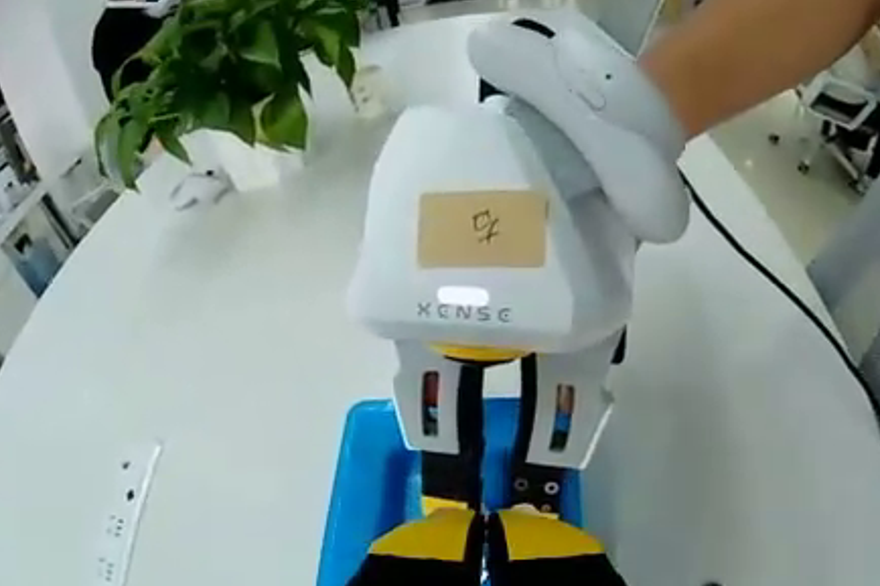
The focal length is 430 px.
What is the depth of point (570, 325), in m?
0.083
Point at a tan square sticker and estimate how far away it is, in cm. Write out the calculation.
Position in the image: (471, 230)
Edge pixels: (420, 229), (546, 229)
Apparent span = 546 - 420 = 126 px
Actual span ≈ 2.5 cm
Depth = focal length × actual span / apparent span = 430 × 2.5 / 126 = 8.5 cm
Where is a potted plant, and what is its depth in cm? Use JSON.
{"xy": [224, 57], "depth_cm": 33.0}
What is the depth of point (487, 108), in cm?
8.8
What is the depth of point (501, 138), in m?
0.084
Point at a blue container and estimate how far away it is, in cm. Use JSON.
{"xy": [378, 473], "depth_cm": 23.7}
